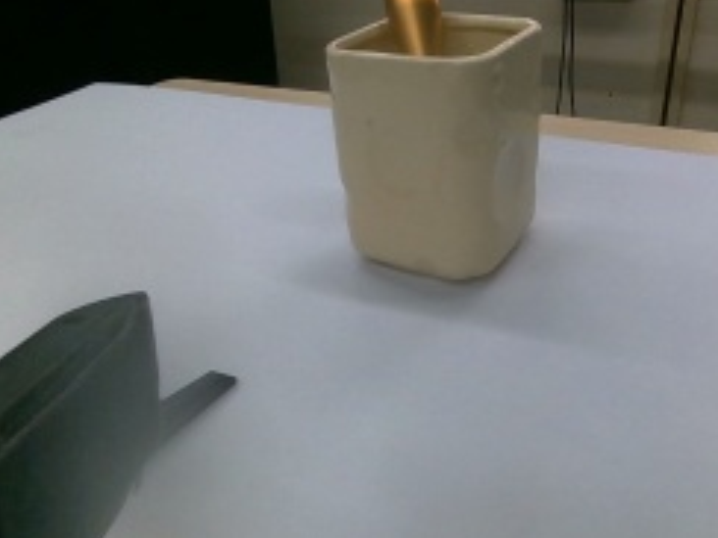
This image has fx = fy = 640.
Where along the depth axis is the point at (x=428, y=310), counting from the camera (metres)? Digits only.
0.293
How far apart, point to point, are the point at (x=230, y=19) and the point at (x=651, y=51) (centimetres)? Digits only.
93.5
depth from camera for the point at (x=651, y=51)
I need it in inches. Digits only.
54.1
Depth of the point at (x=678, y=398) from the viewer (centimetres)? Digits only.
22.9
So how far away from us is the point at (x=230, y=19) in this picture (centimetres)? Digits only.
143.8
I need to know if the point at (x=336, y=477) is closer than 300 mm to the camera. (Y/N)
Y.
